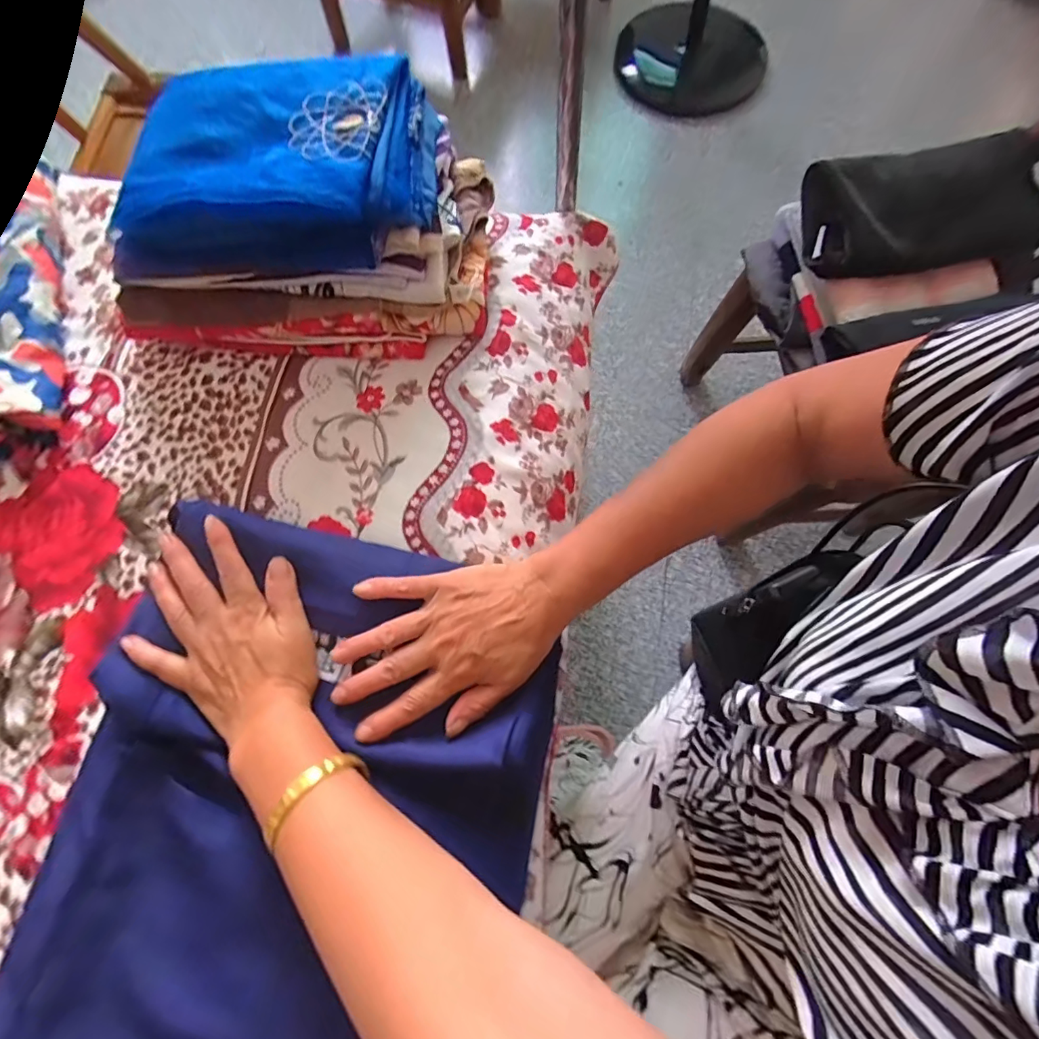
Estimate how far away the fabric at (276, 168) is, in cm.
37.3
